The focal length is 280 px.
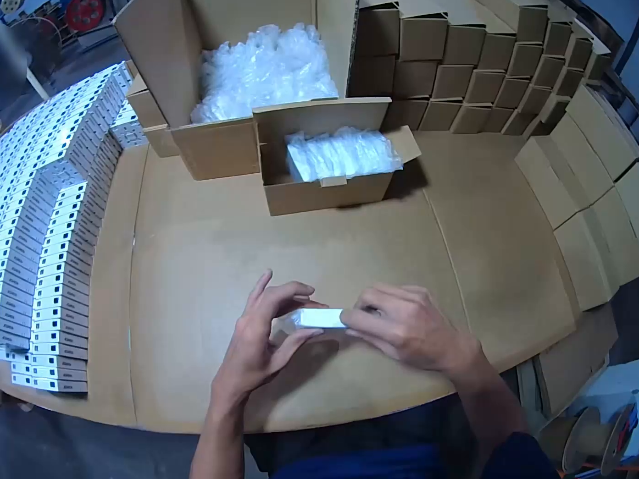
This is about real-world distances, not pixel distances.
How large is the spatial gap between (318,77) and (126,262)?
530mm

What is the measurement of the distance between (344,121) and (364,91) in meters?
0.096

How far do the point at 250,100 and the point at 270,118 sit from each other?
0.060 meters

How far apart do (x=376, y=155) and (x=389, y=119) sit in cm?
16.8

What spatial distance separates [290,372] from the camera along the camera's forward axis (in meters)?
0.398

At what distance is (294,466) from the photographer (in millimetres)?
388

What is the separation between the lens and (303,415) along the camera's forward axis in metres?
0.372

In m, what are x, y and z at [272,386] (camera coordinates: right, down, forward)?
(-0.069, 0.225, 0.386)

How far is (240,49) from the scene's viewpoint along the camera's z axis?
52.6cm

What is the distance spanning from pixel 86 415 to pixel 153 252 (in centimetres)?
36.5

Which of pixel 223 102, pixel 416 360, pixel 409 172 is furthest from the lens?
pixel 409 172

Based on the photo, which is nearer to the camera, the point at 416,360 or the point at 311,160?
the point at 416,360

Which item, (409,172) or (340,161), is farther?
(409,172)

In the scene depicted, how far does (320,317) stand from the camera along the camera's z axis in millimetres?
308

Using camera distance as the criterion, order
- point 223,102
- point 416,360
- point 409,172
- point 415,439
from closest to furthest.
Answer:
point 416,360 → point 415,439 → point 223,102 → point 409,172

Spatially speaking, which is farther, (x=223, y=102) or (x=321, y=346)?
(x=223, y=102)

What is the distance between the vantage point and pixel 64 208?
1.323 ft

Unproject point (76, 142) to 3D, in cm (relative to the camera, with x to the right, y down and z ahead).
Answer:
(-48.3, -20.2, 38.8)

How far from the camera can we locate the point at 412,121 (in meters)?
0.586

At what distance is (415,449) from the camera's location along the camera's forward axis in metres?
0.363

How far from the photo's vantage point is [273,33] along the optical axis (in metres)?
0.499

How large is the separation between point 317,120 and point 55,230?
0.564 m

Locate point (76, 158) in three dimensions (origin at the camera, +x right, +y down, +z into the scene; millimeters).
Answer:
(-478, -166, 390)
